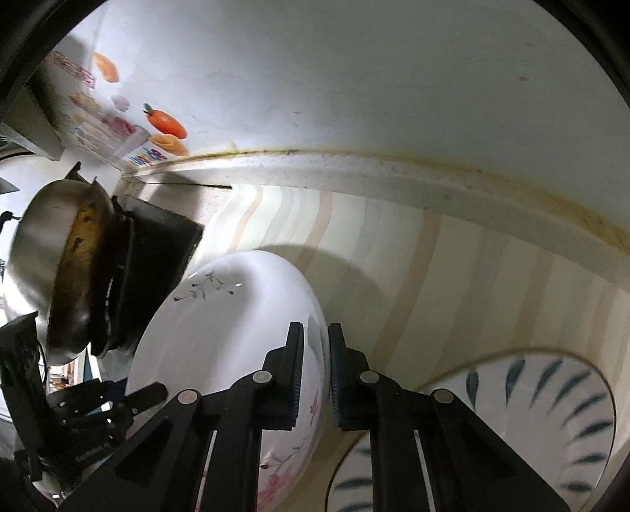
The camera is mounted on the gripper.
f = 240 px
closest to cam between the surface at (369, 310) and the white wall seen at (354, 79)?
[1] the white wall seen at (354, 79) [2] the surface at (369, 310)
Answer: 1
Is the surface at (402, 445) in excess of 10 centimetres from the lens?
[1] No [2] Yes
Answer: 1
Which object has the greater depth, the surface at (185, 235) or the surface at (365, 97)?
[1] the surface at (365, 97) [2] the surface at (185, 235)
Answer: 2
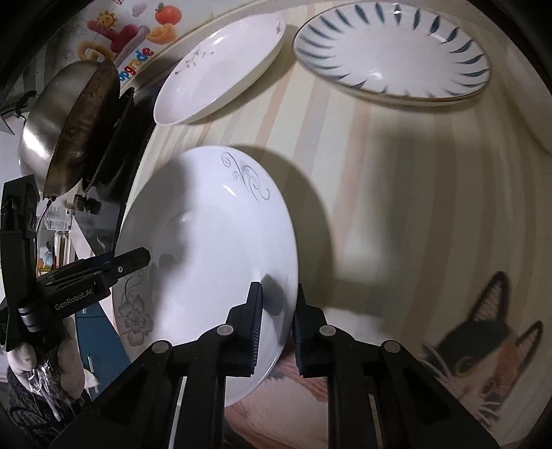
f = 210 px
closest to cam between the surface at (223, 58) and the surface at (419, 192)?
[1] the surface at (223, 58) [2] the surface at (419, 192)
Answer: 2
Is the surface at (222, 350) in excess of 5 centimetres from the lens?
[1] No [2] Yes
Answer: 2
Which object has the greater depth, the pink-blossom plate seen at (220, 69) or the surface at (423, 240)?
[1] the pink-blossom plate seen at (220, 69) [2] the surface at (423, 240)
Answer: 1
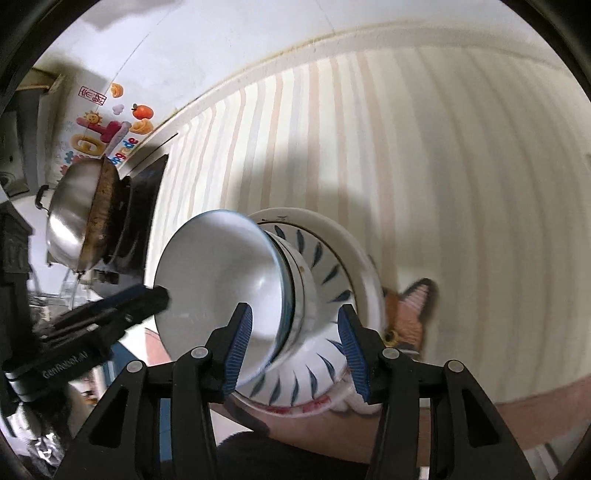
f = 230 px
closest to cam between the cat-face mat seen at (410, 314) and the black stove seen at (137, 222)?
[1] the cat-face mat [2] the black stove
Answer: 1
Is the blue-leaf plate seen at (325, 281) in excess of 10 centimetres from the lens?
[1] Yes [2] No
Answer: 1
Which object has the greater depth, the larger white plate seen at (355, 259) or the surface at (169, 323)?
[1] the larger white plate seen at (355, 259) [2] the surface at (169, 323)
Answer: 1
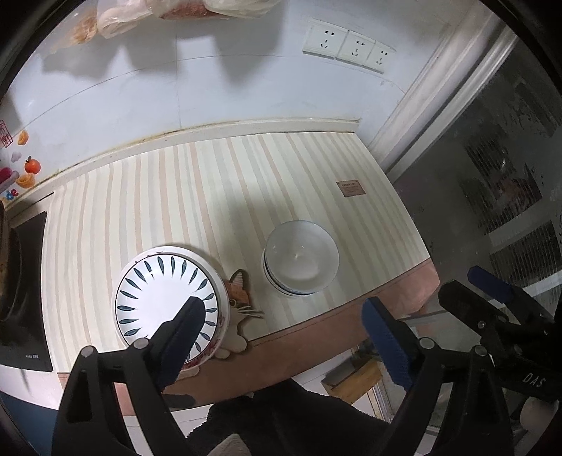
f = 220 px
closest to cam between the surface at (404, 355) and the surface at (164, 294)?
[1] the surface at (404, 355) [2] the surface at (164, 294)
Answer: 1
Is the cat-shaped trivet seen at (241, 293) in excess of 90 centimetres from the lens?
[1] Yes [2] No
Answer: 2
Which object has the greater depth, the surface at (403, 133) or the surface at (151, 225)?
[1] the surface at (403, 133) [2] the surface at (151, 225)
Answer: 1
